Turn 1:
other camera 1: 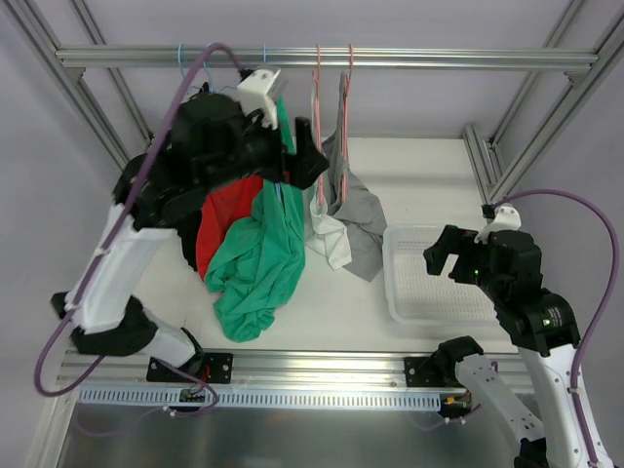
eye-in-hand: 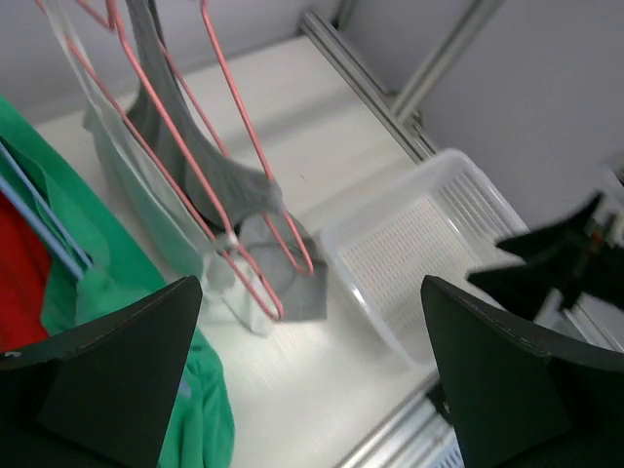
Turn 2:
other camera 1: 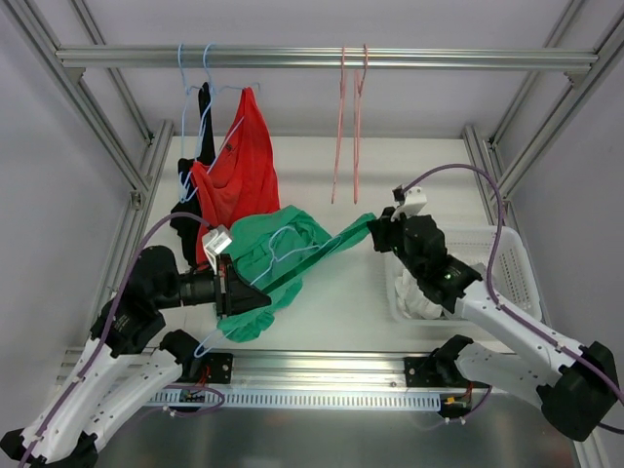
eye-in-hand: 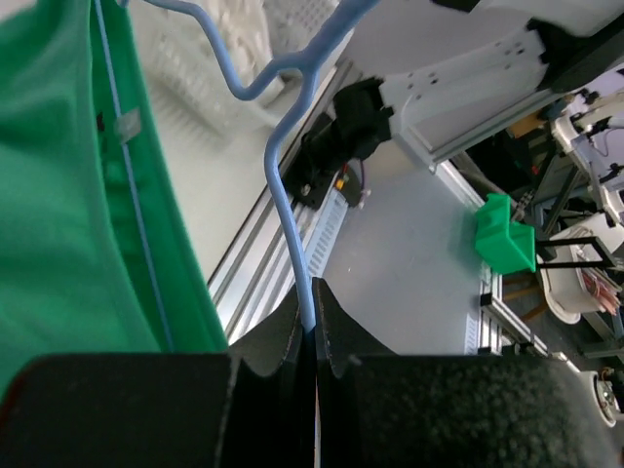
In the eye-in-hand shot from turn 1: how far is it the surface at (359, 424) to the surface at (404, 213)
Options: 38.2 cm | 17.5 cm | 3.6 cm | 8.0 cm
38.2 cm
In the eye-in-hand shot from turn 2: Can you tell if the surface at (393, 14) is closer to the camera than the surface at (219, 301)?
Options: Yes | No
No
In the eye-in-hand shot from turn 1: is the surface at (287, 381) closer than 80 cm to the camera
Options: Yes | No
Yes
